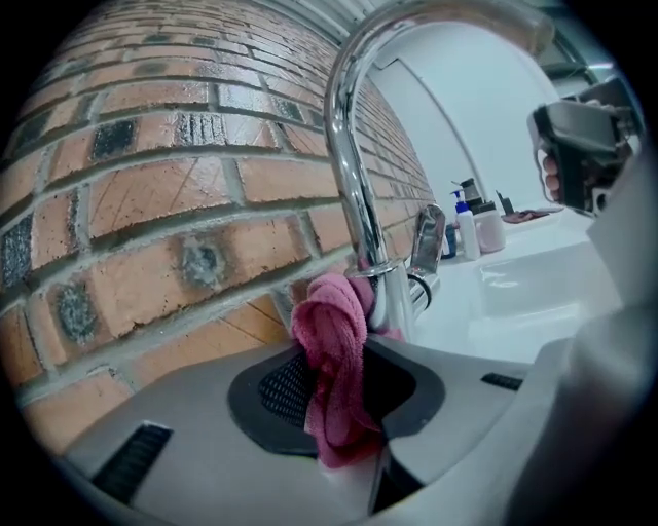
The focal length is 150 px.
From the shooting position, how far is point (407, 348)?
0.247ft

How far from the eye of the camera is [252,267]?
11.3 centimetres

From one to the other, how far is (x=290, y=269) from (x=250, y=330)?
0.198 feet

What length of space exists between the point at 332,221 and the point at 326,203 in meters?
0.023

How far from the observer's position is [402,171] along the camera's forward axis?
1.659ft

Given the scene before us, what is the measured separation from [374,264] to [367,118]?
55.2 cm

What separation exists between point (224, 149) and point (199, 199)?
56 mm

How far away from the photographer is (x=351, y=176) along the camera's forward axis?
0.092 m

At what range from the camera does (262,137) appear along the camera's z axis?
0.133 meters

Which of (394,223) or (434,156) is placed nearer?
(394,223)

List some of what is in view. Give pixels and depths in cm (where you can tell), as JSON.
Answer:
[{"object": "cloth", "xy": [334, 360]}, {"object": "faucet", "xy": [363, 204], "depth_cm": 9.4}]

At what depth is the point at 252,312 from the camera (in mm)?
107

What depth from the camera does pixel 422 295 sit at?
12.3cm

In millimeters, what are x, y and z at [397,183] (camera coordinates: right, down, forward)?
(200, -231, 418)

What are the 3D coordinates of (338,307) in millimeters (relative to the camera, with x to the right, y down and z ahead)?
(5, 28, 87)

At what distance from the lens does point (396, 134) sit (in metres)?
0.663

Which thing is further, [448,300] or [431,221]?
[448,300]

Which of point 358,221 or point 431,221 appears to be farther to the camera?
point 431,221
